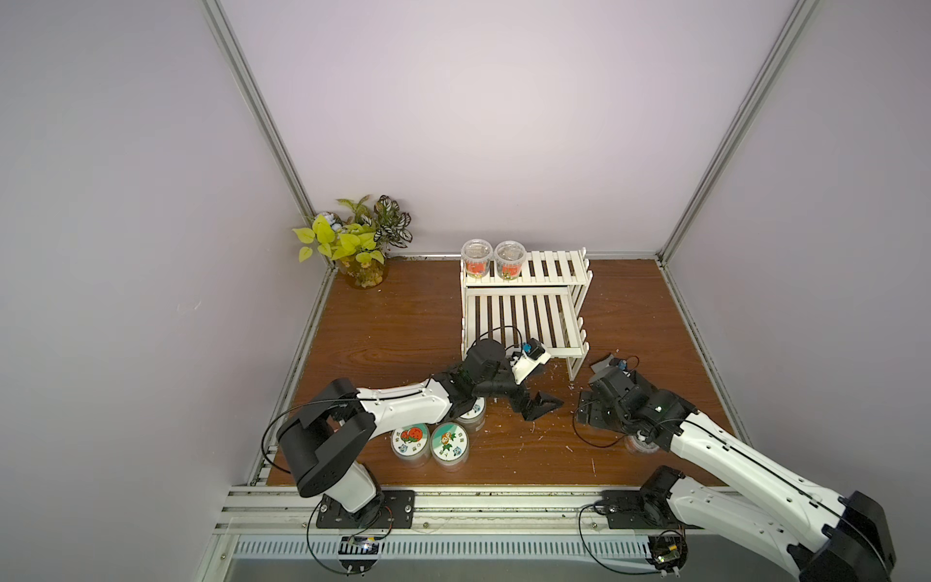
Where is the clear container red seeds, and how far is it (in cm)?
(477, 253), 76.8 cm
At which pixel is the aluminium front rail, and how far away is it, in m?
(433, 511), 0.765 m
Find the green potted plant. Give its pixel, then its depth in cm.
(359, 242), 97.8 cm
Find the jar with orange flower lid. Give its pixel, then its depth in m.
(450, 442), 0.761 m
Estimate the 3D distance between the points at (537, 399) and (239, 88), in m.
0.962
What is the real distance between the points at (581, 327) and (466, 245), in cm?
35.2
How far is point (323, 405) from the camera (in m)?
0.470
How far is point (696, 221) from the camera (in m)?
1.110
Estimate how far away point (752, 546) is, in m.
0.516
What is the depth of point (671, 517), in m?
0.639
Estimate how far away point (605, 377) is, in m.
0.617
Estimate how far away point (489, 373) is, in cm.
66.2
